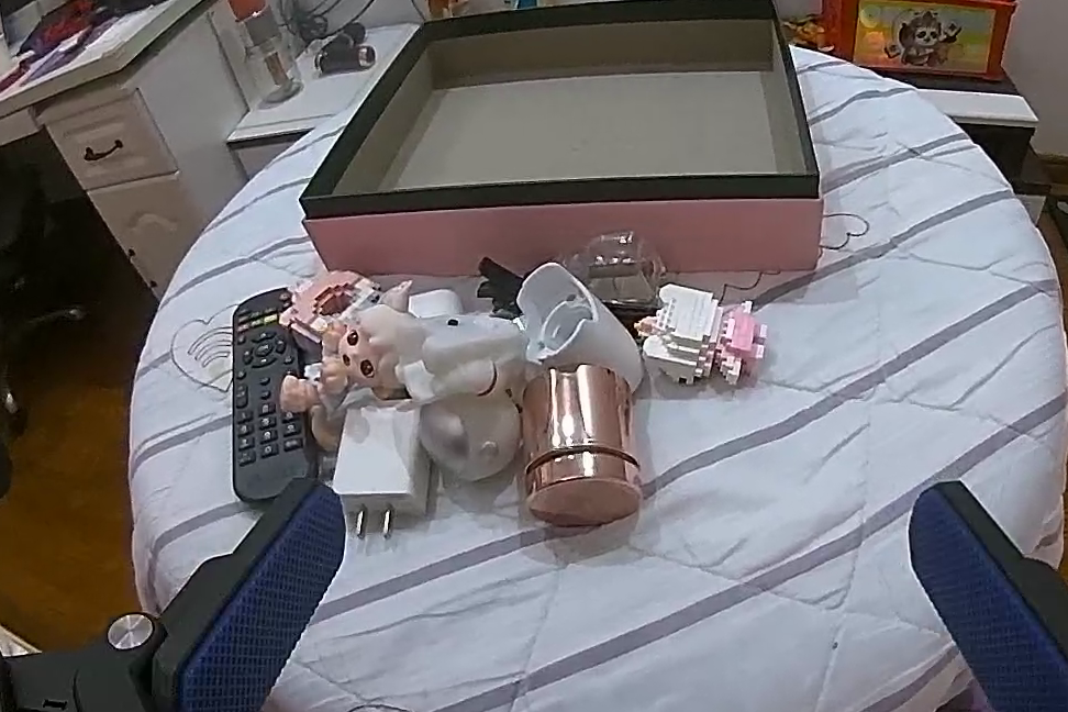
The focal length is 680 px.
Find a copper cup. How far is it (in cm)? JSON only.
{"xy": [582, 477], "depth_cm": 24.0}
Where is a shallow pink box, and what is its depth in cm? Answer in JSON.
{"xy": [522, 135], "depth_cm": 45.9}
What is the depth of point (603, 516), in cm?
25.7
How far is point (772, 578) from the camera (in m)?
0.235
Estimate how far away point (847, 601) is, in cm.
22.5
